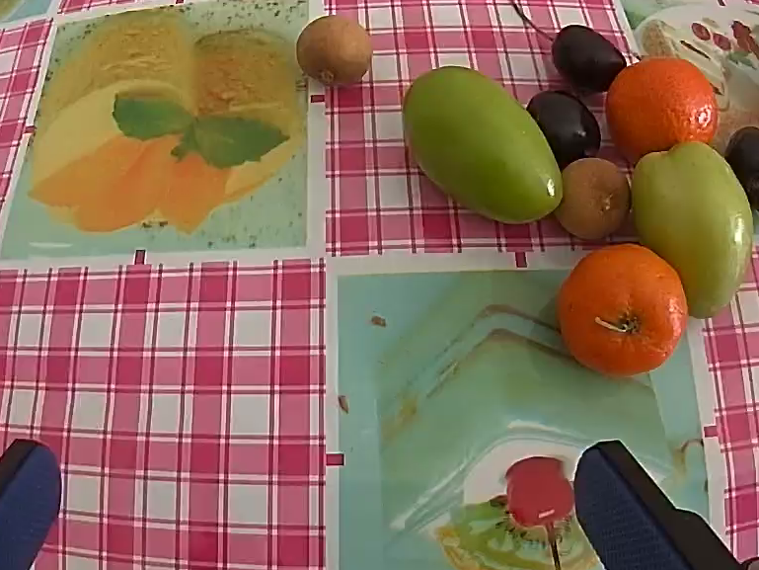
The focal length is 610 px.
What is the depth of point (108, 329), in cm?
18.9
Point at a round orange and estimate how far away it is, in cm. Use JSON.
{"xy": [622, 299], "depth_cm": 14.6}
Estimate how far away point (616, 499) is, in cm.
9.0
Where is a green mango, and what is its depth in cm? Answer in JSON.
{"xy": [688, 202], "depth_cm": 14.7}
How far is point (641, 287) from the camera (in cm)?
14.5
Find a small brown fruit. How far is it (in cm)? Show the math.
Position in the image: (331, 49)
Opposite edges: (296, 49), (371, 49)
Span in pixels = 371 - 296 = 75 px
Physical span ~ 2.6 cm
Distance from the camera = focal length * physical span / span in pixels = 610 * 2.6 / 75 = 21.1 cm
